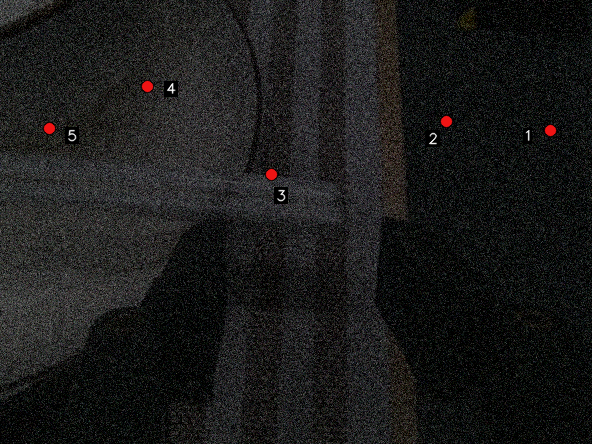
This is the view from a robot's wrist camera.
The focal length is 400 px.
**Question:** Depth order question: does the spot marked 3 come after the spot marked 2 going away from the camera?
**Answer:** no

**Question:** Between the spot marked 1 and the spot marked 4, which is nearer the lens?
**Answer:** the spot marked 4

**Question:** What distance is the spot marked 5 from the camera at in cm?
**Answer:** 11.5cm

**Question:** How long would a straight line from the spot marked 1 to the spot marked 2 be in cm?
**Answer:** 25.6cm

